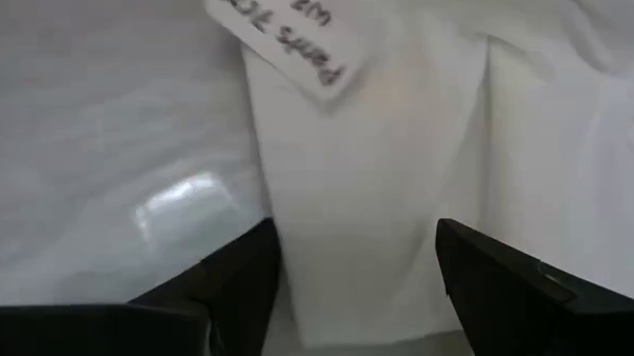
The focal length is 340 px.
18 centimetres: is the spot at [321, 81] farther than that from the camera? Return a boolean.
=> False
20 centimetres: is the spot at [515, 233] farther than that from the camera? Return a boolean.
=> False
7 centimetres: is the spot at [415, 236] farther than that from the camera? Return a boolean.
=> True
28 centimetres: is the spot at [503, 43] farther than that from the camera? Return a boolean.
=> False
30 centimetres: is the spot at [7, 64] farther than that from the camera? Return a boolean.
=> False
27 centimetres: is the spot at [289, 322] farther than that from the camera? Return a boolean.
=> False
